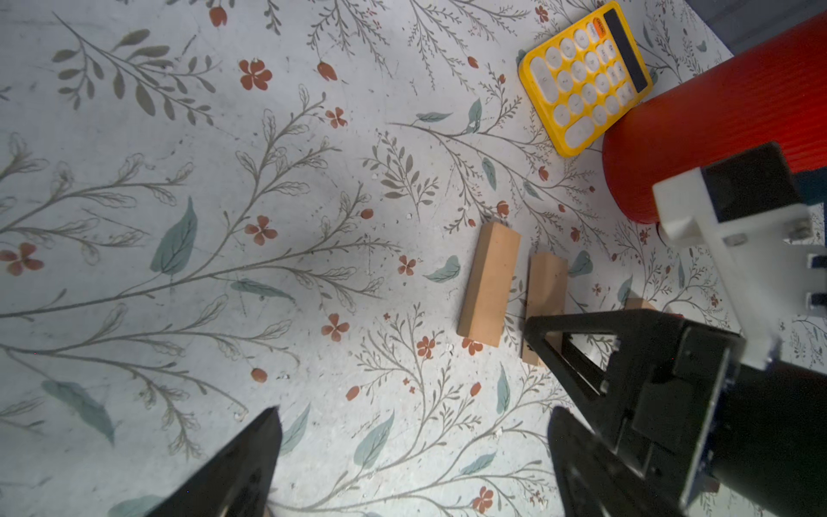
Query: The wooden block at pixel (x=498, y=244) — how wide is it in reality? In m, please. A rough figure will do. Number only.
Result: 0.03
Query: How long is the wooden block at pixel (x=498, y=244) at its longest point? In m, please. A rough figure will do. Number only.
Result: 0.07
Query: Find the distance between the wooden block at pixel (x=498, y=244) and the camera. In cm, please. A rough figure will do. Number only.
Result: 20
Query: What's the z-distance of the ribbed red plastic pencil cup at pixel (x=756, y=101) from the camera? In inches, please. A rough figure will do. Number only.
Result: 7
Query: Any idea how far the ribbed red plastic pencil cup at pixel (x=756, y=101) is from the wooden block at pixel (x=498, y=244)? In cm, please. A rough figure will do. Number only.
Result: 18
